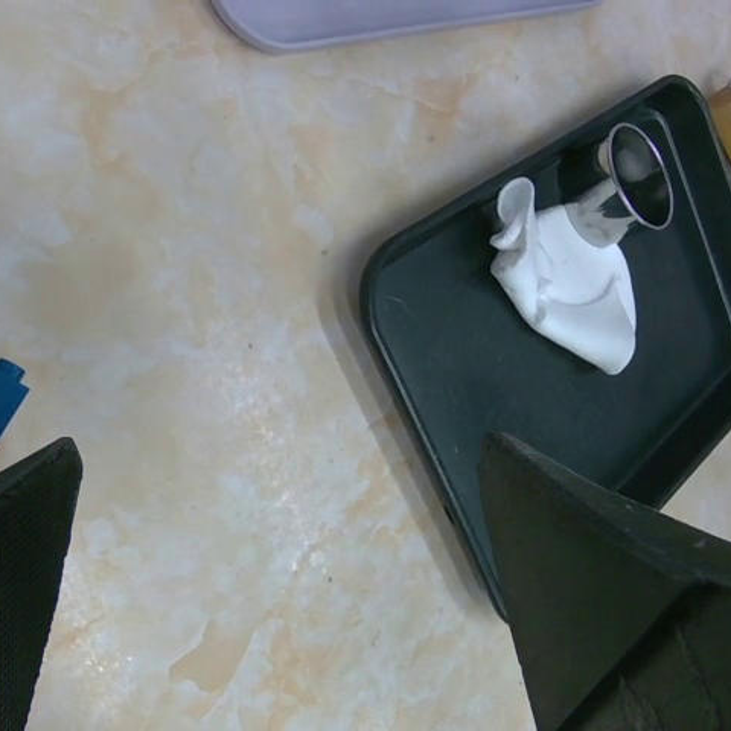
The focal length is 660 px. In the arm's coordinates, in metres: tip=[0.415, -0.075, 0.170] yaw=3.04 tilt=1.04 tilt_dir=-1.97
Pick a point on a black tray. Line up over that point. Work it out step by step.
Black tray: pixel (634, 425)
Spot straight below the gripper: (124, 441)
Error right in the picture ≈ 0.352 m
Error up in the picture ≈ 0.010 m
Picture right, in the arm's axes = (cos(yaw), sin(yaw)) = (cos(3.04), sin(3.04)) = (-0.995, 0.101)
Picture up, in the arm's axes = (-sin(yaw), cos(yaw)) = (-0.101, -0.995)
Move = error right × picture right + error up × picture up = 0.352 × (-0.995, 0.101) + 0.010 × (-0.101, -0.995) = (-0.351, 0.026) m
New position = tip + move = (0.415, -0.075) + (-0.351, 0.026) = (0.064, -0.049) m
Length of the move = √((-0.351)² + 0.026²) = 0.352 m
Lined up to begin with (within 0.02 m)? 0.352 ≥ 0.02, so no
